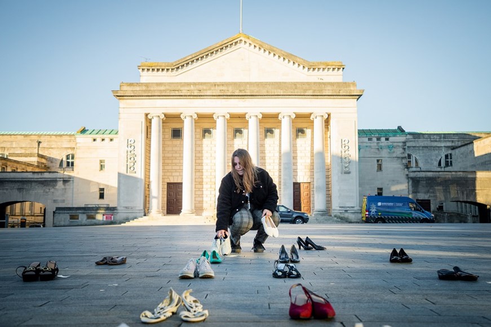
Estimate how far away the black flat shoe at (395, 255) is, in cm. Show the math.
Opposite edges: (394, 248), (394, 262)
True size across the line of sight: about 26.6 cm
Apparent size = 262 - 248 = 14 px
Focal length: about 440 px
Distance from the camera = focal length * true size / apparent size = 440 * 26.6 / 14 = 836.0 cm
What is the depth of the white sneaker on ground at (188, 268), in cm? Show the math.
Opposite edges: (190, 258), (190, 278)
True size across the line of sight: about 28.4 cm
Apparent size = 278 - 258 = 20 px
Distance from the camera = focal length * true size / apparent size = 440 * 28.4 / 20 = 624.8 cm
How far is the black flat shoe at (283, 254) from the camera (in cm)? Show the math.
Opposite edges: (283, 244), (283, 262)
True size across the line of sight: about 31.2 cm
Apparent size = 262 - 244 = 18 px
Distance from the camera = focal length * true size / apparent size = 440 * 31.2 / 18 = 762.7 cm
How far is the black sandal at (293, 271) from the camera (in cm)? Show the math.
Opposite edges: (286, 274), (301, 274)
True size across the line of sight: about 21.0 cm
Apparent size = 301 - 286 = 15 px
Distance from the camera = focal length * true size / apparent size = 440 * 21.0 / 15 = 616.0 cm
